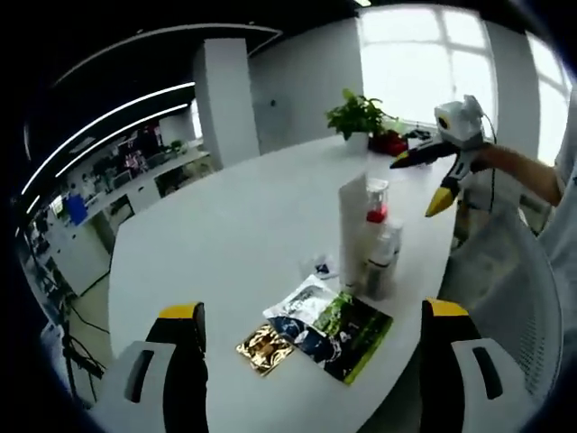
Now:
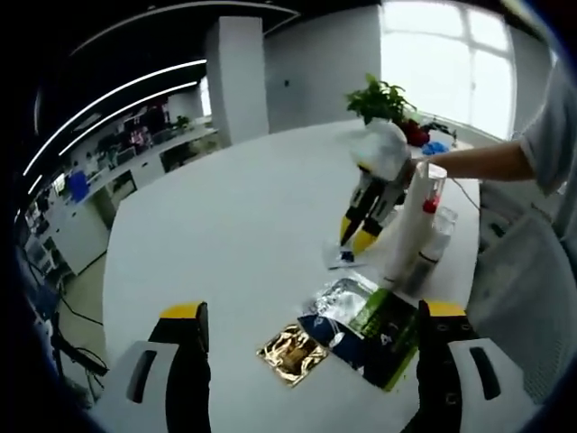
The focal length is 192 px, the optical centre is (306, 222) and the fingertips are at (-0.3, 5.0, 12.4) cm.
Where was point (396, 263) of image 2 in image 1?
[349, 270]
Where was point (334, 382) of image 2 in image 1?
[300, 374]
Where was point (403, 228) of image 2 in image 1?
[348, 238]
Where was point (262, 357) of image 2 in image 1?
[240, 351]
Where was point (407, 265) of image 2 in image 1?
[362, 271]
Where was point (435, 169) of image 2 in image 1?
[376, 182]
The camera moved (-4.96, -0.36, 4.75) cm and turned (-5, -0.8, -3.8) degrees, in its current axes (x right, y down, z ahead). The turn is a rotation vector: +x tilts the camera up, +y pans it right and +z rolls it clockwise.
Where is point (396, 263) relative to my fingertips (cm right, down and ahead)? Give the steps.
Match in image 1: (349, 270)
Lens distortion: too large to triangulate
Depth by eye ≈ 20.4 cm
Right of the camera ≈ 10.5 cm
Down from the camera ≈ 4.8 cm
Offset = (right, down, depth) − fingertips = (10.5, 4.8, 20.4) − (-0.3, 5.0, 12.4) = (10.8, -0.2, 8.0) cm
Would closing now pinch that exact spot? no
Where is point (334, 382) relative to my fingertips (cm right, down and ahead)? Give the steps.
Match in image 1: (300, 374)
Lens distortion: too large to triangulate
Depth by eye ≈ 15.5 cm
Right of the camera ≈ 3.1 cm
Down from the camera ≈ 17.7 cm
Offset = (right, down, depth) − fingertips = (3.1, 17.7, 15.5) − (-0.3, 5.0, 12.4) = (3.4, 12.7, 3.1) cm
Would closing now pinch that exact spot? no
